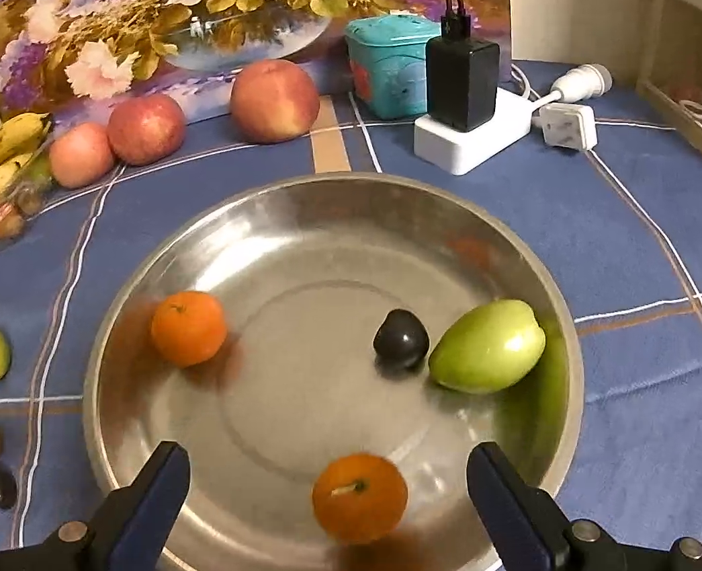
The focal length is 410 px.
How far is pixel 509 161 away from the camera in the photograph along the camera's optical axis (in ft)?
0.994

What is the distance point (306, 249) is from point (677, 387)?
23.5 cm

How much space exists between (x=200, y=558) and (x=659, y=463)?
0.702 ft

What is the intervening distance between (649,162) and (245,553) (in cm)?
43.3

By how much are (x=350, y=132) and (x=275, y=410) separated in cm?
24.5

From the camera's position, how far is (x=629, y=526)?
132mm

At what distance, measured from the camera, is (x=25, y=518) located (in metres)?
0.148

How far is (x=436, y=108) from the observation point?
0.922 feet

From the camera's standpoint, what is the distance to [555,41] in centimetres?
43.7

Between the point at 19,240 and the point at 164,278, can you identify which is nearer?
the point at 164,278

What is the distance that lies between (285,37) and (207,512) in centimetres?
40.3

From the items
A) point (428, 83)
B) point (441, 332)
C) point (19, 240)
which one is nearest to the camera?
point (441, 332)

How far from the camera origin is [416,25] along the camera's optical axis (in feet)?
0.989

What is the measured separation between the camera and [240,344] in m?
0.213

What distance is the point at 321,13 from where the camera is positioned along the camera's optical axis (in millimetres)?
344

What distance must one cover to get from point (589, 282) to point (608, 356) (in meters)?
0.051

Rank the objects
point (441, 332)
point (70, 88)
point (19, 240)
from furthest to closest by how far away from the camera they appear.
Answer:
point (70, 88)
point (19, 240)
point (441, 332)

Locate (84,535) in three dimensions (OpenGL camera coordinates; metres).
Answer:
(-0.052, -0.047, -0.057)

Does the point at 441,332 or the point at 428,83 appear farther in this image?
the point at 428,83

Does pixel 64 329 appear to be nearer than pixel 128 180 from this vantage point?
Yes

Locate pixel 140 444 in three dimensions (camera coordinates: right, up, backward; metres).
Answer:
(-0.100, -0.073, -0.166)

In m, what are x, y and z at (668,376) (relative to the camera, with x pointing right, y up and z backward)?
(0.178, -0.043, -0.176)

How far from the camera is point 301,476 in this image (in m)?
0.166
